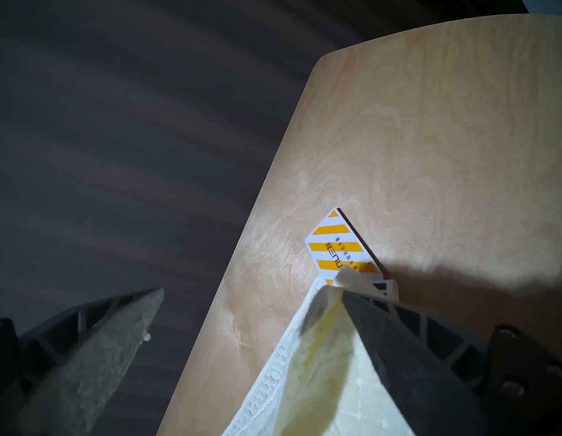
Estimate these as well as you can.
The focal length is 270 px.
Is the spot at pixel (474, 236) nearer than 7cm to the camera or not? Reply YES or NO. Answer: NO
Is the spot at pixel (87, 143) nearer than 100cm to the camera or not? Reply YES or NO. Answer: YES
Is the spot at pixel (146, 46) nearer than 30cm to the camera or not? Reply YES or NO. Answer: NO
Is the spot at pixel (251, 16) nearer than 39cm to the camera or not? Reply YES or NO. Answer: NO
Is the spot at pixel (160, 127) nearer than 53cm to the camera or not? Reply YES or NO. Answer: NO
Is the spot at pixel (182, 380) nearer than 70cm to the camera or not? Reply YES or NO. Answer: YES
